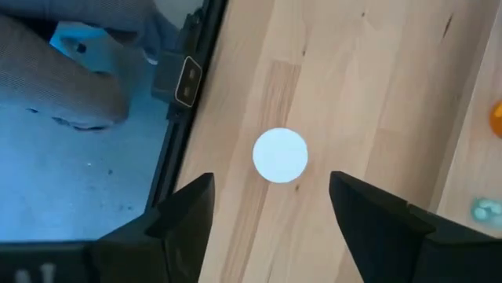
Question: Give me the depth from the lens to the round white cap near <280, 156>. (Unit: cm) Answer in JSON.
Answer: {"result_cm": 20.8}

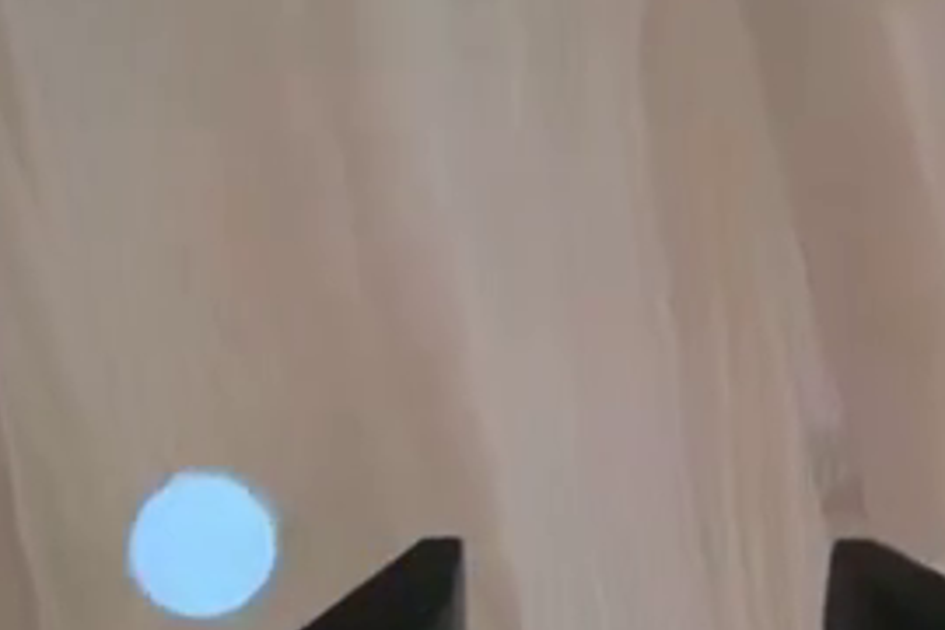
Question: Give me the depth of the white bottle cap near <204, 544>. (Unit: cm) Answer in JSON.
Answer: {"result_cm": 21.0}

